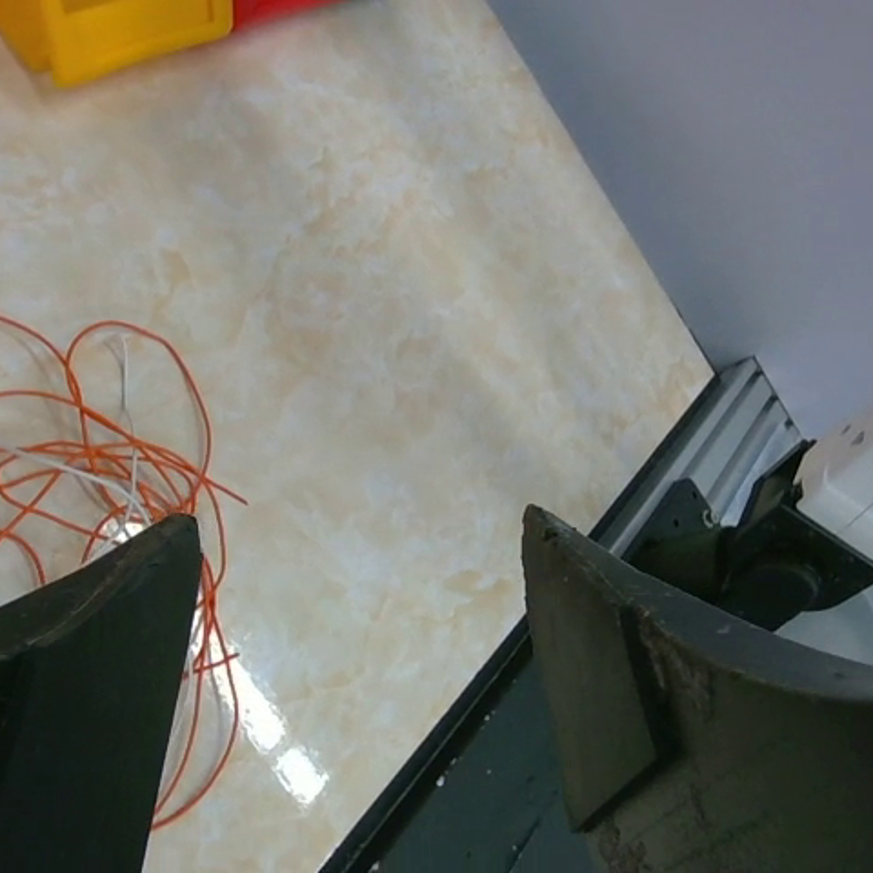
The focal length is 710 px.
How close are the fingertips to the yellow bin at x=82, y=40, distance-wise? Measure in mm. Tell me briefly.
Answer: Estimated at 304 mm.
